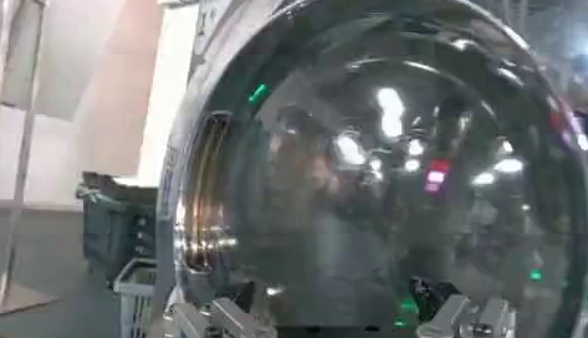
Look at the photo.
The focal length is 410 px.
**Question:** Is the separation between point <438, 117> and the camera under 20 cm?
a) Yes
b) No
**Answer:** b

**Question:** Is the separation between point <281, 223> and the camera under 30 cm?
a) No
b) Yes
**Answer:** a

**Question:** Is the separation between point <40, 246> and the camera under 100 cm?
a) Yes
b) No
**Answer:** b

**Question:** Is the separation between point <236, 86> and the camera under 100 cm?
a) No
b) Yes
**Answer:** b

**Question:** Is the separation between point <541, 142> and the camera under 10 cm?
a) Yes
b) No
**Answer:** b

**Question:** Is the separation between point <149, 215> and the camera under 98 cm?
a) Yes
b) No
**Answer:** b

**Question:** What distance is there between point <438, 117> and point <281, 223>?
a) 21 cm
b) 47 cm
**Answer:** a

